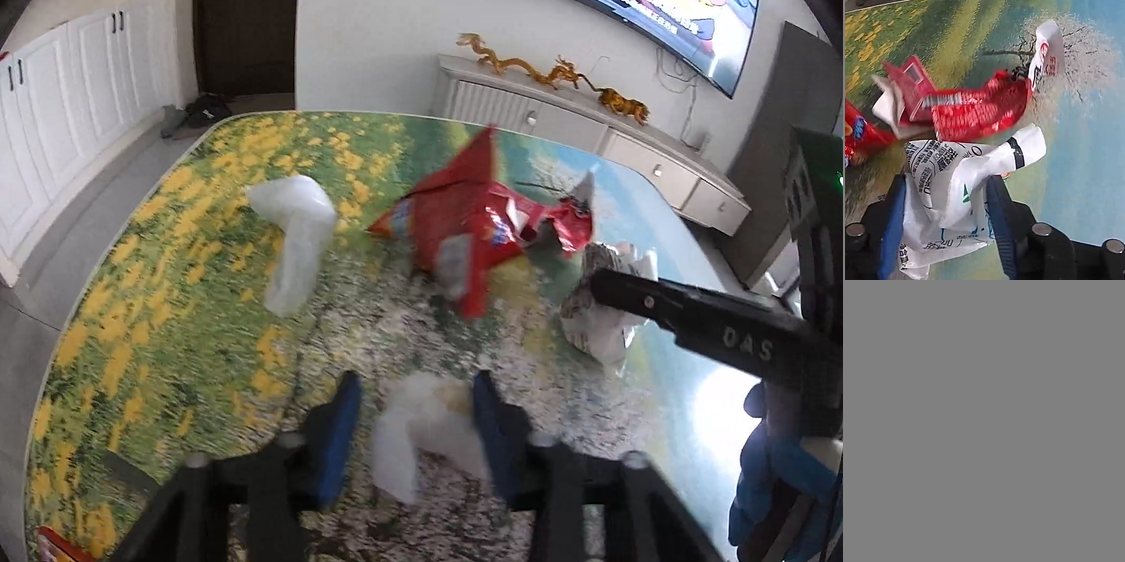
The photo places the spot at (929, 249) at a depth of 10.9cm.
Of the small red carton seen at (952, 107) and the white printed sachet seen at (1049, 54), the one nearer the lens is the small red carton.
Measured from the camera, the spot at (1108, 144) is 13.9cm away.
Out of the spot at (950, 16) and the spot at (921, 90), the one further from the camera is the spot at (950, 16).
Comparing the spot at (994, 58) with the spot at (962, 213), the nearer to the camera is the spot at (962, 213).
